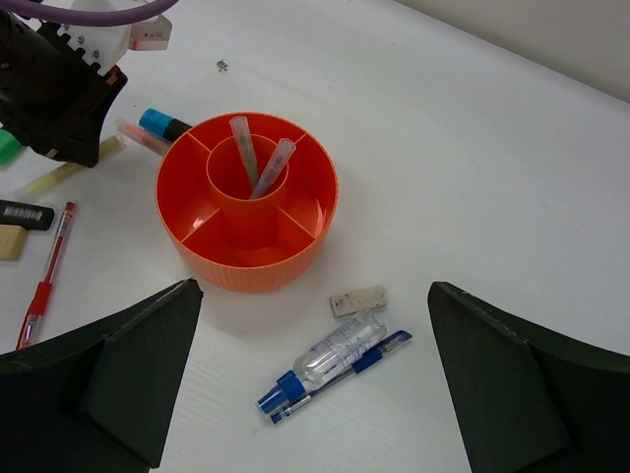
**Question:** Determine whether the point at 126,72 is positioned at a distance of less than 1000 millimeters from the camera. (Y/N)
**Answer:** Y

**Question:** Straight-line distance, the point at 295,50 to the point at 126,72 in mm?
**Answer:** approx 215 millimeters

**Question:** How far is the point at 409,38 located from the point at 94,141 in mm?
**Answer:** It's about 437 millimeters.

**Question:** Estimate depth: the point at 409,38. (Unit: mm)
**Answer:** Estimated at 552 millimeters.

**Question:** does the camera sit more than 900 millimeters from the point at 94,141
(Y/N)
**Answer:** N

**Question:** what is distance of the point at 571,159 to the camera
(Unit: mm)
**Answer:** About 494 millimeters from the camera.

